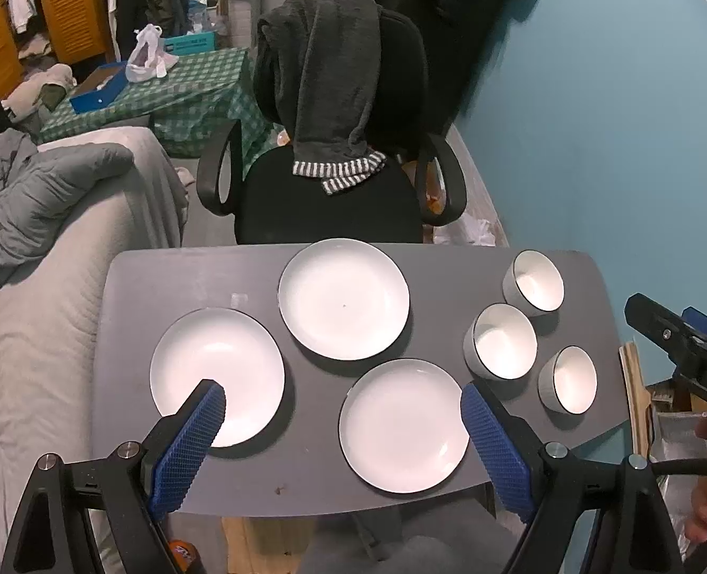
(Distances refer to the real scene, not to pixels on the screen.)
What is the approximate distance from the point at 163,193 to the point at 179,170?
37.4 centimetres

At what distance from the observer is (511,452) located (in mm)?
72

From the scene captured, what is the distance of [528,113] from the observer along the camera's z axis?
701mm

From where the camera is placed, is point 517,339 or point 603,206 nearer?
point 517,339

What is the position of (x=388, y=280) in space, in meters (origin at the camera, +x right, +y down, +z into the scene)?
(0.047, -0.008, 0.426)

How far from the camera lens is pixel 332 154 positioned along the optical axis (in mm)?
804

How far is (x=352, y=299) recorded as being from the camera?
16.75 inches

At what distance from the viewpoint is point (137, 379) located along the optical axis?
33.8 centimetres

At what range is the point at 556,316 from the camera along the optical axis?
484mm

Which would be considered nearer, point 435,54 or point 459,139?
point 435,54

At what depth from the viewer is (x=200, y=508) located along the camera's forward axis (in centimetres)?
29.0

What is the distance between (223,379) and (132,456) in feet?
1.048

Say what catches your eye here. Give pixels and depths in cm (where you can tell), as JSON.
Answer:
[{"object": "black office chair", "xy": [333, 201], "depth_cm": 76.7}, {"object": "blue wall", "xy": [608, 148]}, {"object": "small grey table", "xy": [143, 275], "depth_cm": 39.6}]

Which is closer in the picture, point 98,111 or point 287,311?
point 287,311

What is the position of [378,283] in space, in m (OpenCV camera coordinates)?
(0.033, -0.005, 0.433)

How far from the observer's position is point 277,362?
358 mm

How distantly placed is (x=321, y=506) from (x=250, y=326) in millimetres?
234

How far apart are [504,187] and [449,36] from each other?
0.504m
